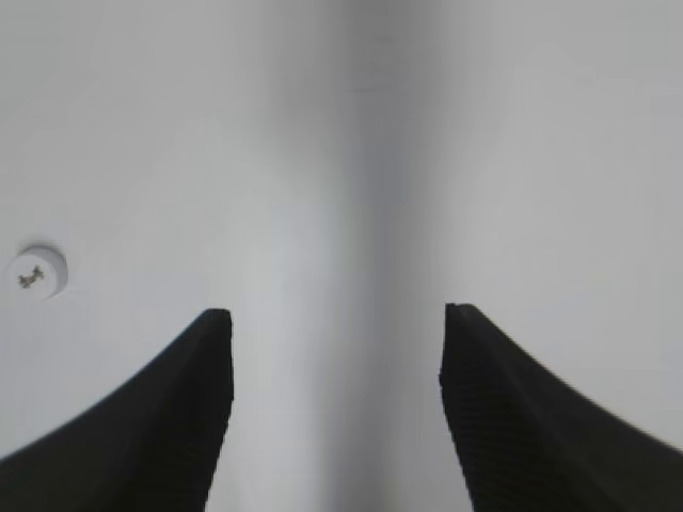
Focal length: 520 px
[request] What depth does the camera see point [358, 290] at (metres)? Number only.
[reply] 0.312
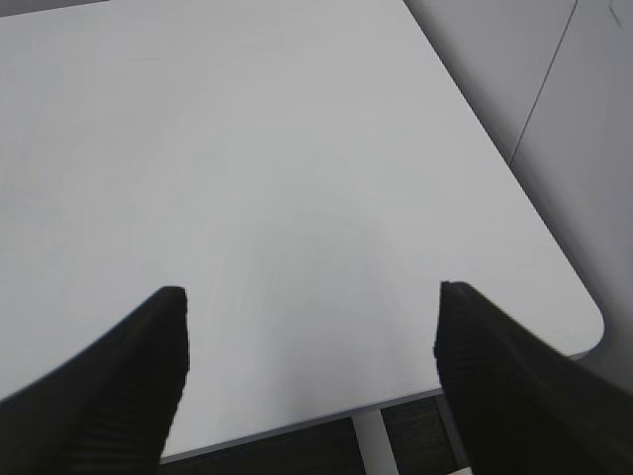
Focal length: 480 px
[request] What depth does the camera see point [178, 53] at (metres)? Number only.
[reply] 0.552
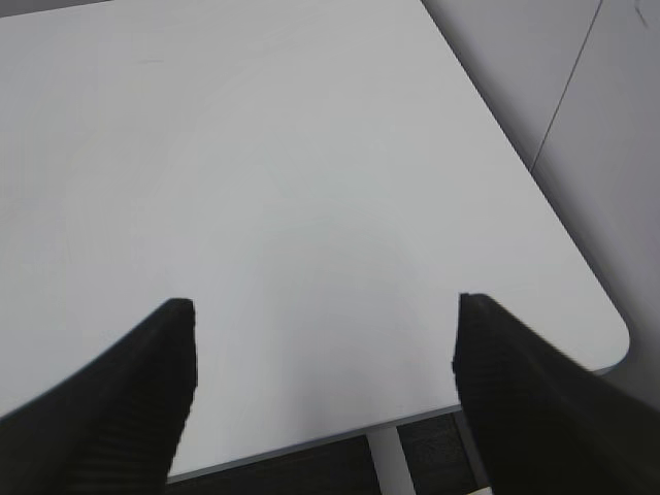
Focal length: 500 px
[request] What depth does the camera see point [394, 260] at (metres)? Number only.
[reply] 0.391
